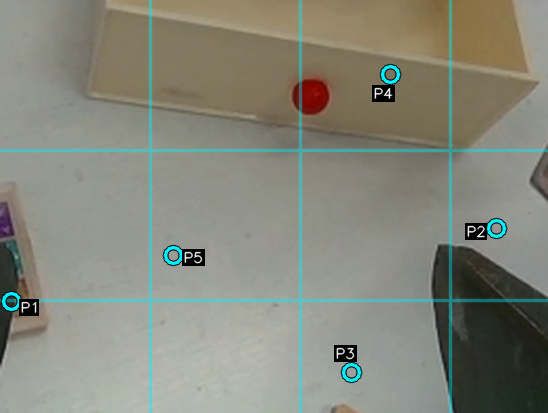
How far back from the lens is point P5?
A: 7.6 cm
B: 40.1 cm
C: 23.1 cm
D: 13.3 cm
B
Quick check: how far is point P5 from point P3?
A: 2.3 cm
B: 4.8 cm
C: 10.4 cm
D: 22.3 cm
C
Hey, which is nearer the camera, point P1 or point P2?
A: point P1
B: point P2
A
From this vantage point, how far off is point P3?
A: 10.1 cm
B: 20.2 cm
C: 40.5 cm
C
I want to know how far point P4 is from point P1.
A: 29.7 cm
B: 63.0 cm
A
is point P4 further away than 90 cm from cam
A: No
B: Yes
A
